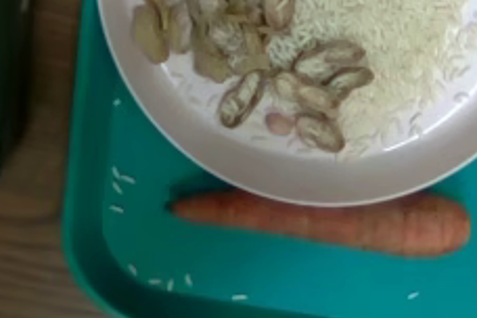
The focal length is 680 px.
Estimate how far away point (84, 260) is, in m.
0.300
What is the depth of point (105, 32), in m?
0.267
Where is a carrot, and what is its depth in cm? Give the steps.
Position in the image: (417, 224)
Opposite edges: (195, 222), (469, 225)
Span in the image = √((469 − 195)² + (225 − 222)²) = 274 px
True span ≈ 11.7 cm
Distance from the camera = focal length × true span ÷ span in the image = 680 × 11.7 ÷ 274 = 29.0 cm
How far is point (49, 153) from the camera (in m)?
0.304
